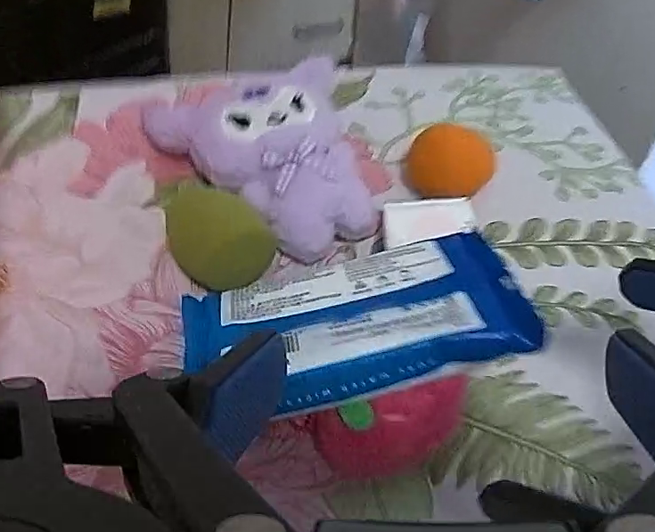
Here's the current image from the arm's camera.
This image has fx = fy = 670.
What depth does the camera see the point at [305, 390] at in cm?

21.7 cm

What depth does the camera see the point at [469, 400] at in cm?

27.4 cm

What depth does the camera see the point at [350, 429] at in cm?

22.9 cm

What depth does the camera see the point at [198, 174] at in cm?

33.3 cm

